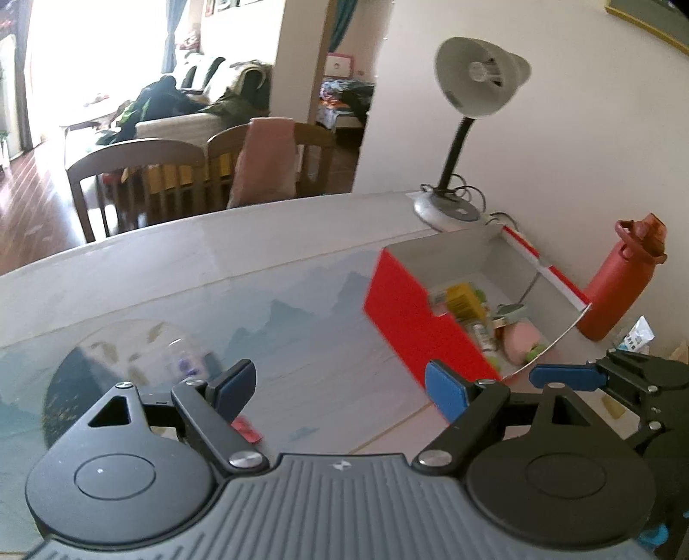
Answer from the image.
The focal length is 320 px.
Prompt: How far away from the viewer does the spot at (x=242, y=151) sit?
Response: ~0.893 m.

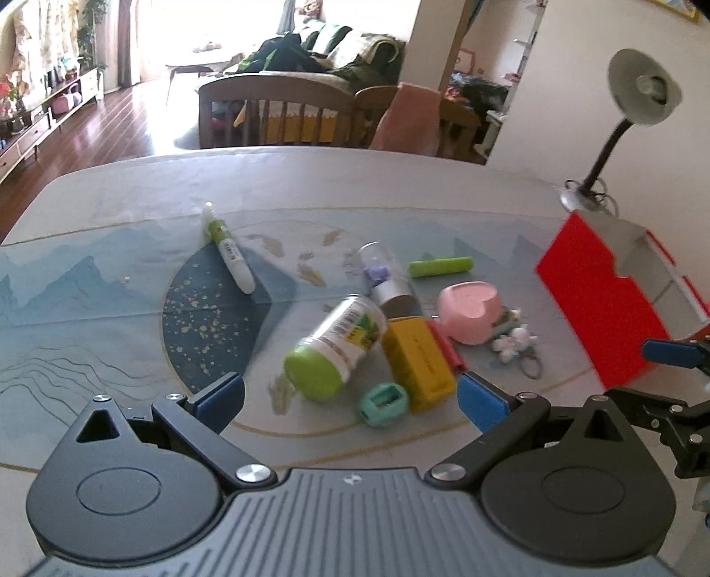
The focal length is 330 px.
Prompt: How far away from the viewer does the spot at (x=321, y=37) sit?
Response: ~2.345 m.

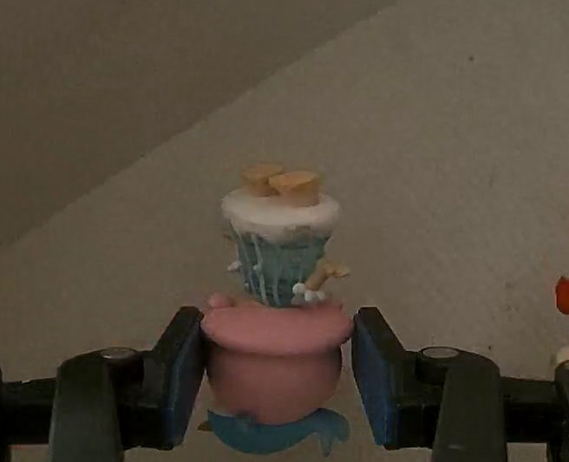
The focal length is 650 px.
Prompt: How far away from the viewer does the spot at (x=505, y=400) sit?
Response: ~0.096 m.

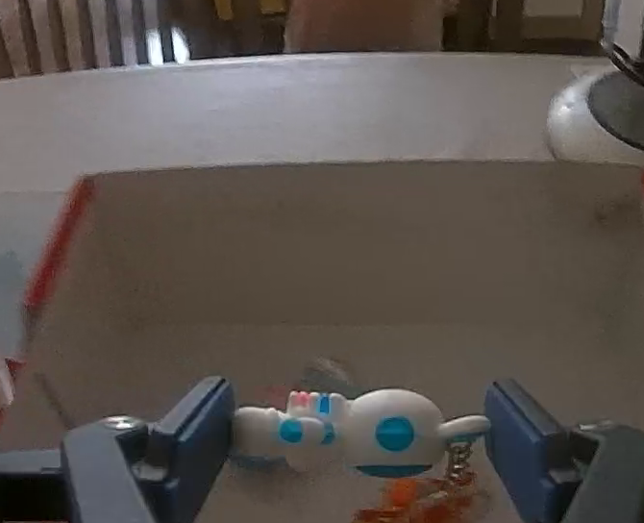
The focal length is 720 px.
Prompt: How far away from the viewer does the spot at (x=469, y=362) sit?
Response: ~0.357 m.

